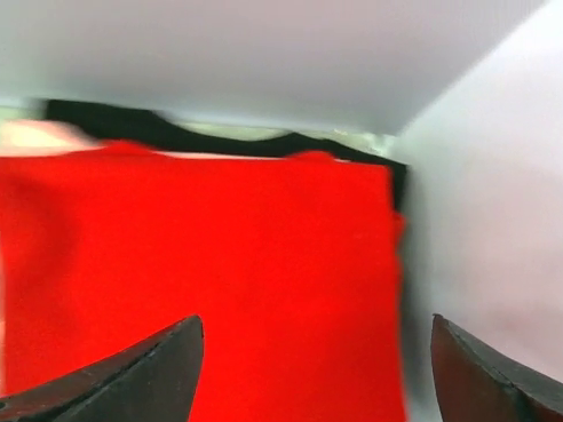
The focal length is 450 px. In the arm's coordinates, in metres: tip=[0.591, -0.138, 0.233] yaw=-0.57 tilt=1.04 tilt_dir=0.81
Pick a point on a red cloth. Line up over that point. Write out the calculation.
Red cloth: pixel (127, 239)
Where the gripper would land: (255, 329)
Offset right in the picture: about -0.077 m
Offset up in the picture: about 0.052 m
Picture right, in the arm's axes = (cos(yaw), sin(yaw)) = (cos(-0.57), sin(-0.57)) = (0.842, -0.540)
Picture up, in the arm's axes = (-sin(yaw), cos(yaw)) = (0.540, 0.842)
Move = offset right * picture right + offset up * picture up = -0.077 * (0.842, -0.540) + 0.052 * (0.540, 0.842) = (-0.037, 0.085) m
New position = tip + move = (0.591, -0.138) + (-0.037, 0.085) = (0.554, -0.053) m
Length of the move = sqrt((-0.037)^2 + 0.085^2) = 0.093 m
Lined up to begin with (within 0.02 m)? 0.093 >= 0.02, so no
